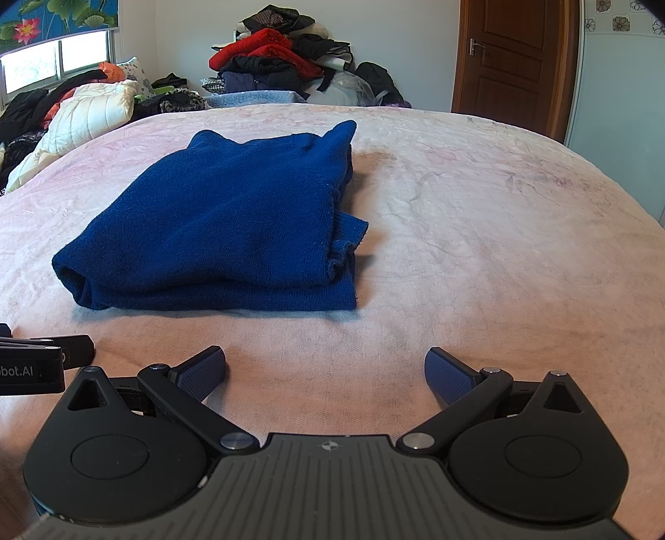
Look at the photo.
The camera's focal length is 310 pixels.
Q1. how far away is the spot at pixel (423,37) from the camera in this shot
A1. About 1.648 m

Q2. The spot at pixel (186,69) closer than 3.6 m to the lens? Yes or no?
A2. Yes

Q3. What depth would a depth sensor at the camera report for the spot at pixel (352,127)?
A3. About 0.319 m

Q4. Would you say the spot at pixel (284,235) lies more than 0.1 m from where the camera is? Yes or no?
A4. Yes

Q5. Estimate the distance between the camera and the spot at pixel (508,94).
A5. About 1.750 m

